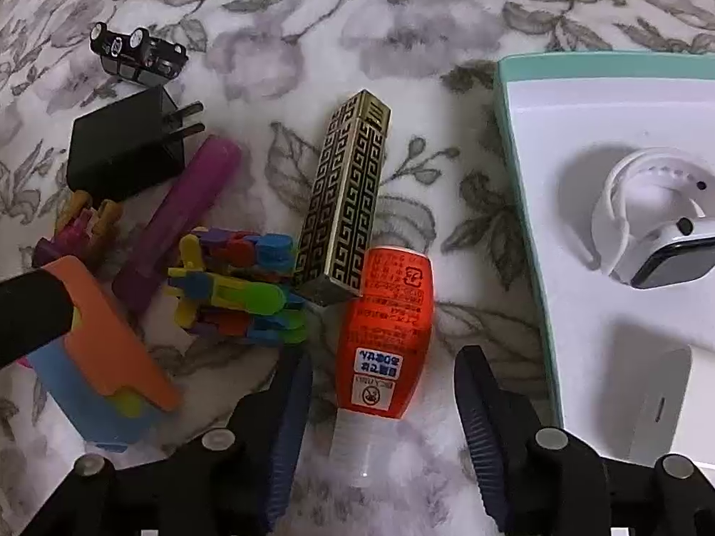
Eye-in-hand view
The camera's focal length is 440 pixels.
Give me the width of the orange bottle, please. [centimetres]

2.6 cm

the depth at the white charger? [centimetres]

9.5 cm

